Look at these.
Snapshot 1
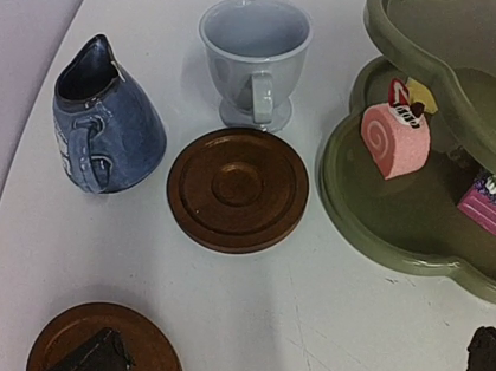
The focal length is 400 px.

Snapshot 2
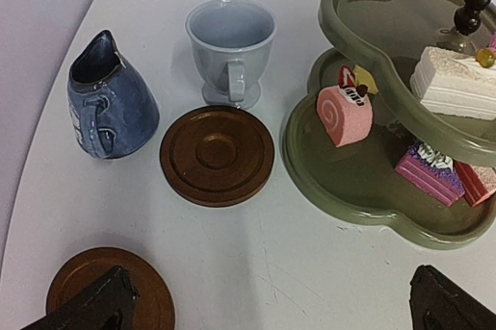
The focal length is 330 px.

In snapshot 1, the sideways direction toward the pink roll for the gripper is right.
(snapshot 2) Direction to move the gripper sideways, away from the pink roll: left.
